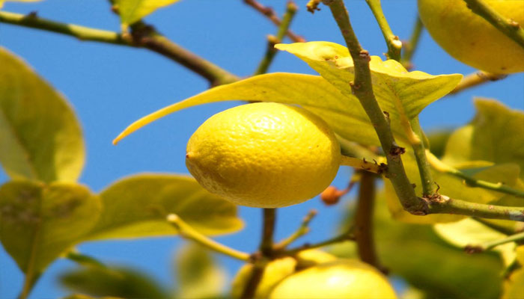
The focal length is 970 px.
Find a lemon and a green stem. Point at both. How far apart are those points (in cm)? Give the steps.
Lemon: at (263, 155), depth ~ 42.8 cm
Green stem: at (203, 238), depth ~ 60.2 cm
Offset in the image plane ~ 6.4 cm
Depth offset = 60.2 - 42.8 = 17.4 cm
Straight-line distance = sqrt(offset in the image plane**2 + depth offset**2) = sqrt(6.4**2 + 17.4**2) = 18.5 cm
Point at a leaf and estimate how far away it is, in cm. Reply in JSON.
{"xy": [286, 93], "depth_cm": 46.5}
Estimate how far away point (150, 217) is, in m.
0.62
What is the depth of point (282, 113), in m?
0.44
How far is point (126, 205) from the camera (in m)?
0.61
